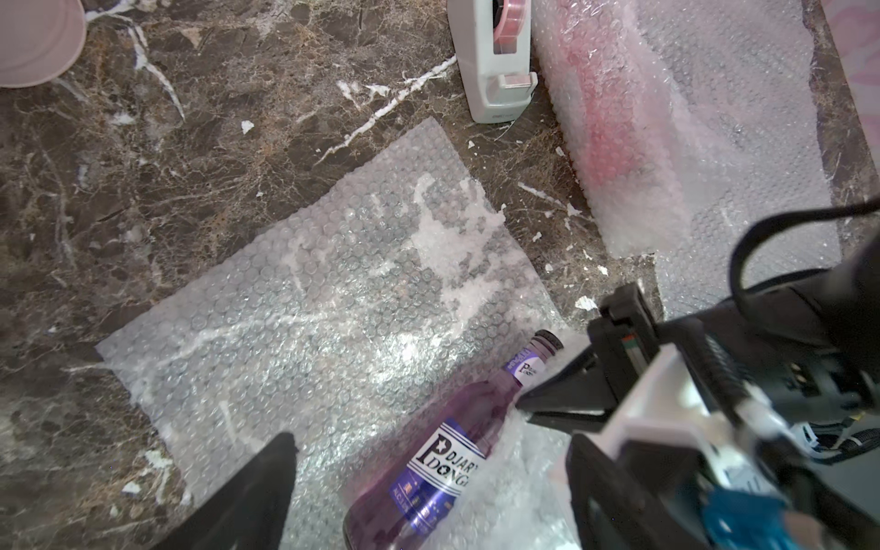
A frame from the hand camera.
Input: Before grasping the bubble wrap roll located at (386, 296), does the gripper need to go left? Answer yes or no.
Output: yes
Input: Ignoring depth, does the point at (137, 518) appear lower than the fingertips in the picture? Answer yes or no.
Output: yes
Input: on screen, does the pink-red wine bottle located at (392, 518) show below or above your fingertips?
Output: below
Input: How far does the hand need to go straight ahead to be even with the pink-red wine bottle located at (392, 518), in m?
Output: approximately 0.056 m
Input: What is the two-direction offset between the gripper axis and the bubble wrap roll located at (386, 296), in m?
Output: left: 0.037 m and down: 0.047 m
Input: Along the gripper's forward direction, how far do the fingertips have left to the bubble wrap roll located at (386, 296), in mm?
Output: approximately 166 mm
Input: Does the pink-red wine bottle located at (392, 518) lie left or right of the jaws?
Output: left
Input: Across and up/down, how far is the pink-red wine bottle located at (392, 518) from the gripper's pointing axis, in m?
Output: left: 0.026 m and down: 0.148 m
